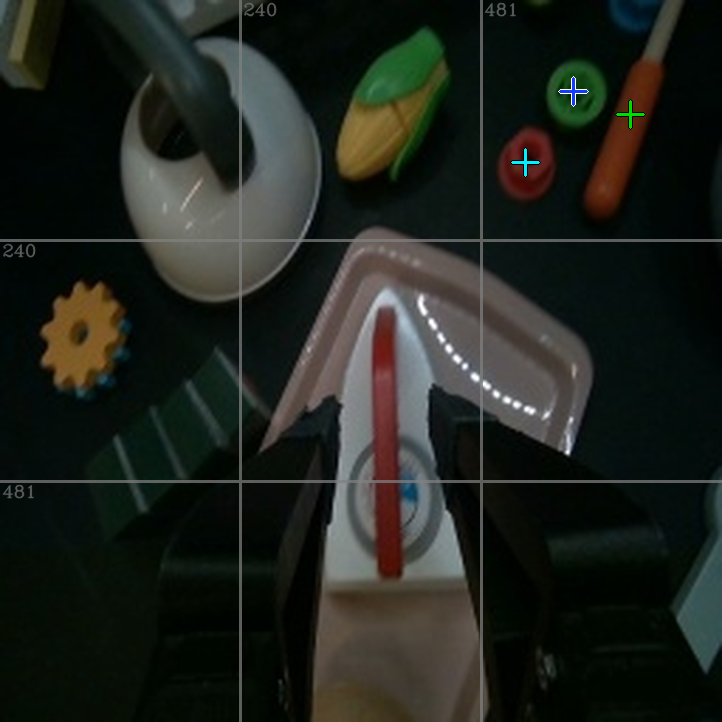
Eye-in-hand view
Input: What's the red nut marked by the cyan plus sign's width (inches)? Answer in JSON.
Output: {"result_in": 1.3}
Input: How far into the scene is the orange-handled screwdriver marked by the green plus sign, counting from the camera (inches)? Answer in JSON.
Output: {"result_in": 10.1}
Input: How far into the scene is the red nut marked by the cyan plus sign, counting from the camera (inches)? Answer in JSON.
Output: {"result_in": 10.7}
